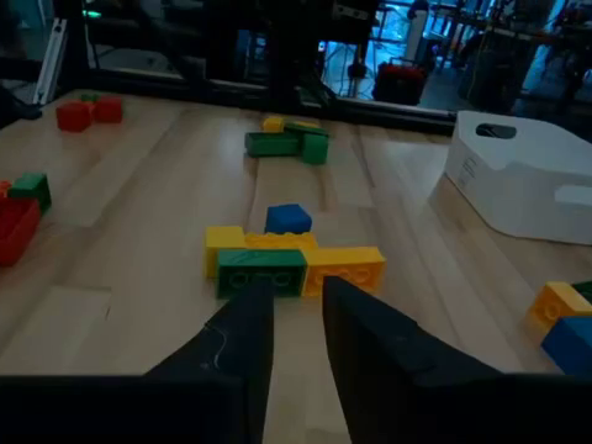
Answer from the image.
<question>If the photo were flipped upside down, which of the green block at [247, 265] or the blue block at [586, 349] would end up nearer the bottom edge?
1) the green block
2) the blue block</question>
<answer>1</answer>
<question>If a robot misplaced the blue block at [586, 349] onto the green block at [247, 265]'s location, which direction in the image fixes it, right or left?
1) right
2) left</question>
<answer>1</answer>
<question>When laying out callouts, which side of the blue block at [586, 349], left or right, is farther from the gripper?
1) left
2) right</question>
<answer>2</answer>
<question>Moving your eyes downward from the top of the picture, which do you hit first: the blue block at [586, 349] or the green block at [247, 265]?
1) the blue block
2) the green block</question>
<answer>2</answer>
